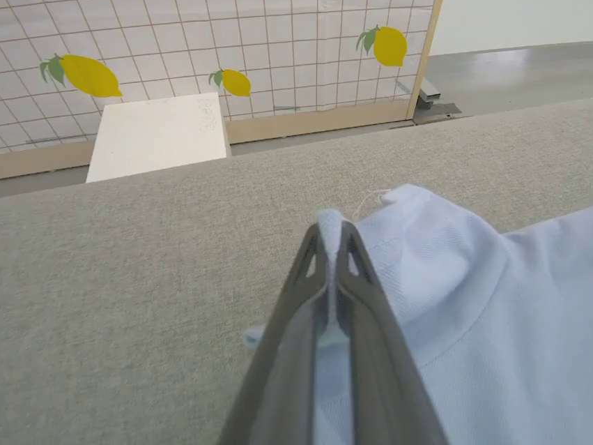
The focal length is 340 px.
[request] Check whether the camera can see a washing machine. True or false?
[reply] false
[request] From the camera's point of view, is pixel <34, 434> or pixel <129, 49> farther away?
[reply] pixel <129, 49>
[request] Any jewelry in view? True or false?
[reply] false
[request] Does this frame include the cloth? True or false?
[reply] true
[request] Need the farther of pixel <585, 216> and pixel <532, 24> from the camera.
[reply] pixel <532, 24>
